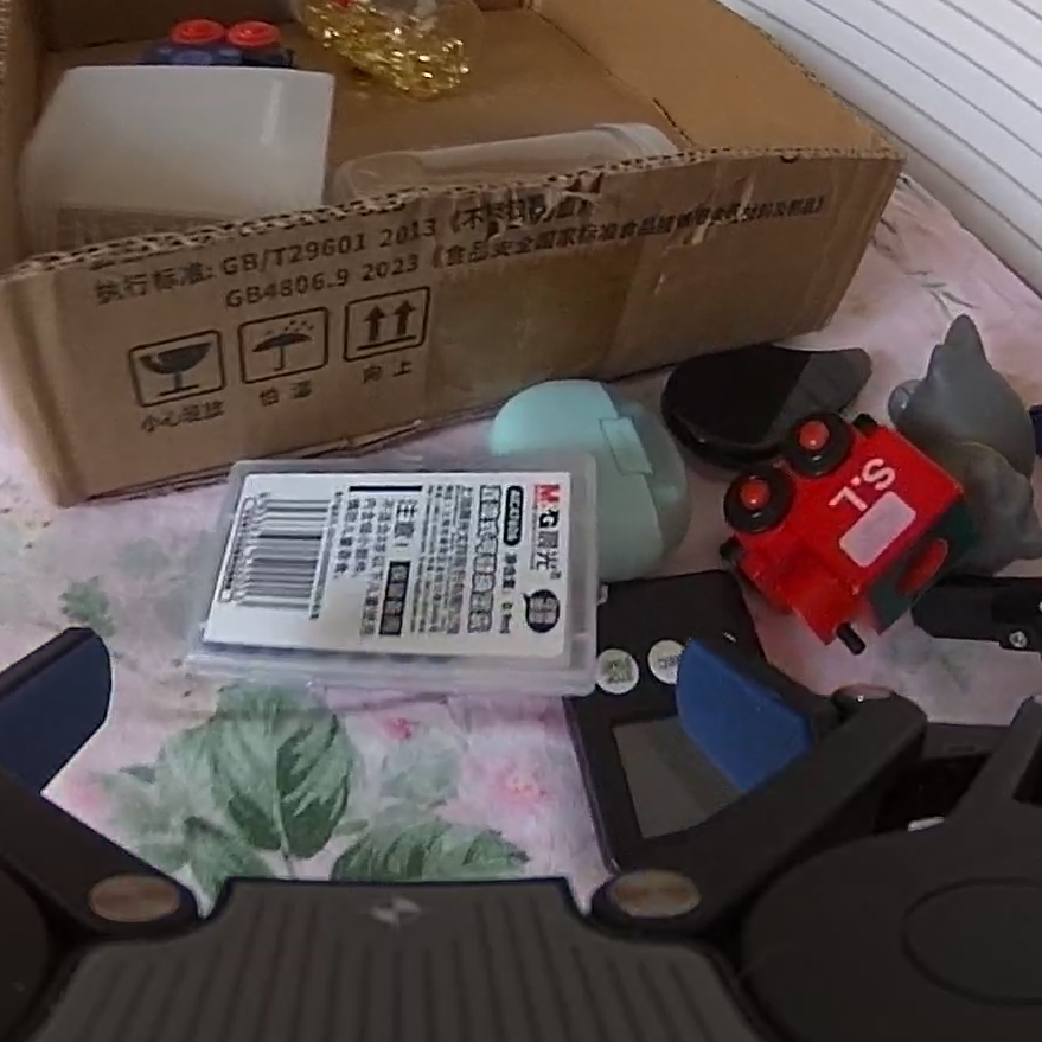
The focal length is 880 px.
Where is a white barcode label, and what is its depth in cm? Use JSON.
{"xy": [334, 561], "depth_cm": 18.9}
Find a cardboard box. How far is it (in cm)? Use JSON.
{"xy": [157, 357], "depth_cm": 18.0}
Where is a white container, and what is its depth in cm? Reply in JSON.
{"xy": [130, 148], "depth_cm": 21.6}
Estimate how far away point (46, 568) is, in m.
0.199
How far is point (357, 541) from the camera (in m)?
0.191
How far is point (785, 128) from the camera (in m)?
0.264
